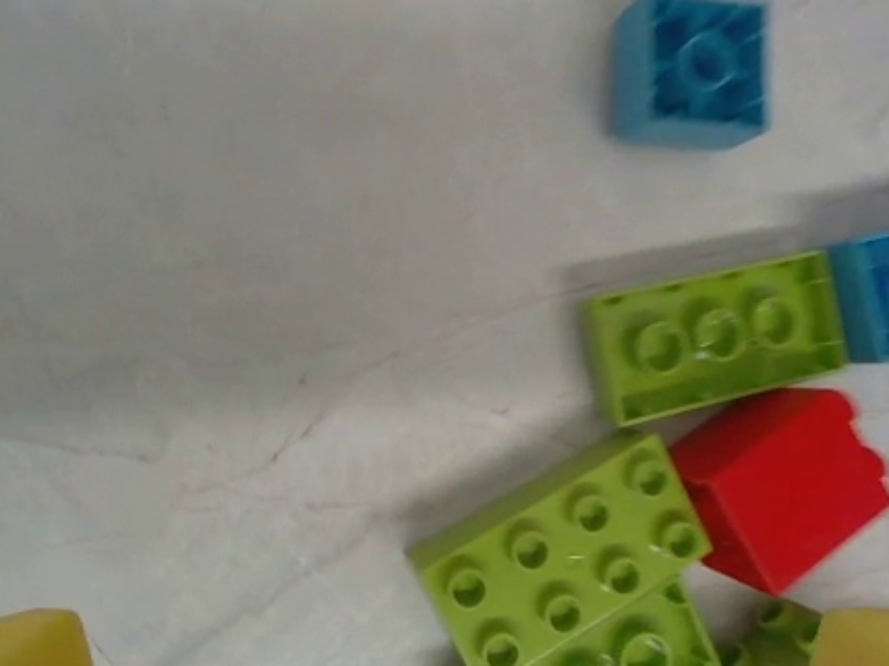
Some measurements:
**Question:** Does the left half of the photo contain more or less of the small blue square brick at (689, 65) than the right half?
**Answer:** less

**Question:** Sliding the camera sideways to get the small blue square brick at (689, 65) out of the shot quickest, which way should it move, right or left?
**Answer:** left

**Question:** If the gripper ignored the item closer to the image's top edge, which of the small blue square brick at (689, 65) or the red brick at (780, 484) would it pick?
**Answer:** the red brick

